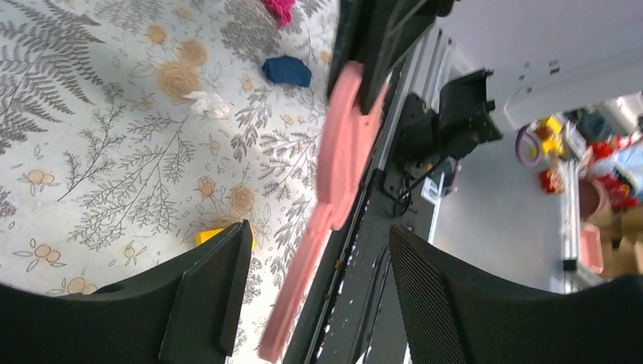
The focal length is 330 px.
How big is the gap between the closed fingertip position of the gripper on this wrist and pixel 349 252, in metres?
0.266

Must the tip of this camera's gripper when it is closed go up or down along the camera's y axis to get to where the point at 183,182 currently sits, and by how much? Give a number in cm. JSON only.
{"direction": "up", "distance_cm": 2.2}

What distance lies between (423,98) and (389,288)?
33.5 centimetres

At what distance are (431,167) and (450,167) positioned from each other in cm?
6.5

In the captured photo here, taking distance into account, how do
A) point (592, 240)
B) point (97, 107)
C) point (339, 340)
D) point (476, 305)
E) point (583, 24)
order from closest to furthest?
point (476, 305)
point (97, 107)
point (339, 340)
point (583, 24)
point (592, 240)

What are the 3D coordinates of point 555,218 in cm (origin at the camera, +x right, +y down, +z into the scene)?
(51.8, 7.4, 71.9)

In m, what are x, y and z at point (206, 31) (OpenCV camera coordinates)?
(-0.136, -0.180, 0.378)

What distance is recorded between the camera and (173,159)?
12.67 inches

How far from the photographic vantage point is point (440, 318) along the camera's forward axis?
82 millimetres

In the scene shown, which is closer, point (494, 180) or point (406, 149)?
point (406, 149)

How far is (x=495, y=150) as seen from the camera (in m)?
0.654

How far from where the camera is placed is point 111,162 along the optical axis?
292 mm

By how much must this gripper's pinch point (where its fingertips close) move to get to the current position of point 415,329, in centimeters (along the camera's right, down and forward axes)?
(3.2, 2.7, -4.5)

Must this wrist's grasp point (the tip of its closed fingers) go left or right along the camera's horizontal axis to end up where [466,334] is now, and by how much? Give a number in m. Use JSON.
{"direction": "right", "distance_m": 0.032}

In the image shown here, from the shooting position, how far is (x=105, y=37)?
12.46 inches

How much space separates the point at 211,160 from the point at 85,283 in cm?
15.4

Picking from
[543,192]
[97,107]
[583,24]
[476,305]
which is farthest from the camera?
[543,192]

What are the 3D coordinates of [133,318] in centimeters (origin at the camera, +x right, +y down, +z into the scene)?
(-3.4, 2.4, 5.7)

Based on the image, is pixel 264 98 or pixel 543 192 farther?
pixel 543 192

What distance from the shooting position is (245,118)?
0.376m

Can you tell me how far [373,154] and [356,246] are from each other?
0.458 feet

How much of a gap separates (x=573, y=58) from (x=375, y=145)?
24.4 cm

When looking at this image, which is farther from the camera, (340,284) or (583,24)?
(583,24)

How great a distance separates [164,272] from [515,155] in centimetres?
76.8

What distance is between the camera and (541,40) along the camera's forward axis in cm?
61.6

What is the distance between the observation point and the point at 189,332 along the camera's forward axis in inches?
3.18

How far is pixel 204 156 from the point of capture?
33.9 centimetres
